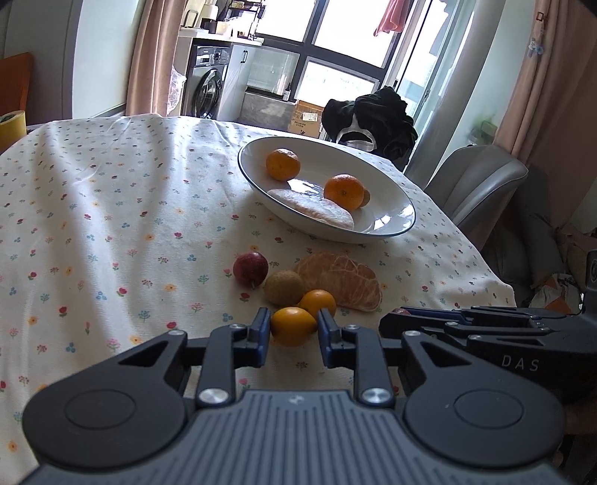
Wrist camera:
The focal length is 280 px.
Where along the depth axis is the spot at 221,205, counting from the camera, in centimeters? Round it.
It's roughly 26 cm from the lens.
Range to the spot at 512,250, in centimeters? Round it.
Approximately 104 cm.
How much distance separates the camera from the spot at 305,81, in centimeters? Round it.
About 245 cm from the camera.
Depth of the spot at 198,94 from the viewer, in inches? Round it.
Approximately 58 in.
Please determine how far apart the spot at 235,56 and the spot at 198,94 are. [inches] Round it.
They're about 25 in apart.
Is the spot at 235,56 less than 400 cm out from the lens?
Yes
